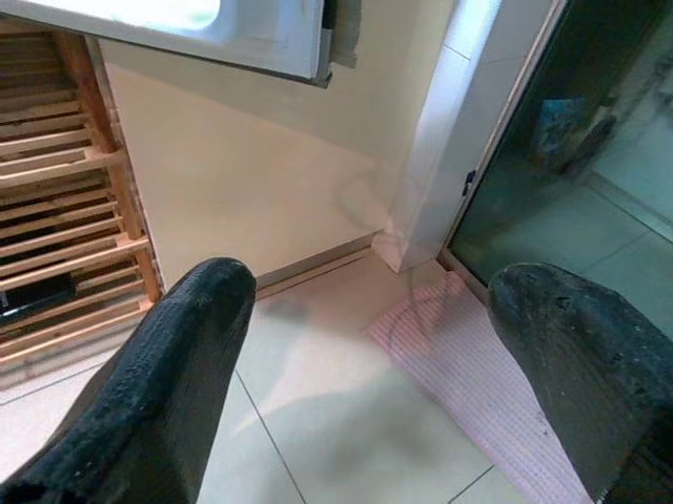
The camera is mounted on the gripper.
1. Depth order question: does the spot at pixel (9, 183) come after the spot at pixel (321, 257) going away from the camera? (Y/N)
N
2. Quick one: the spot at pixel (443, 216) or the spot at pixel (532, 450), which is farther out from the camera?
The spot at pixel (443, 216).
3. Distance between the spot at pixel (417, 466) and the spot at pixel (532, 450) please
Estimated: 10 inches.
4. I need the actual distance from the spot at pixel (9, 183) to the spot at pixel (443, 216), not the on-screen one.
The distance is about 33 inches.
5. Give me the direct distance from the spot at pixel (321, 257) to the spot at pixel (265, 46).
Looks like 29 inches.
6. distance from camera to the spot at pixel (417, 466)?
Estimated at 32 inches.
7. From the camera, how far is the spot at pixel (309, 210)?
35 inches, roughly.
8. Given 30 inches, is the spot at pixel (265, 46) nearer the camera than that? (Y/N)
Y
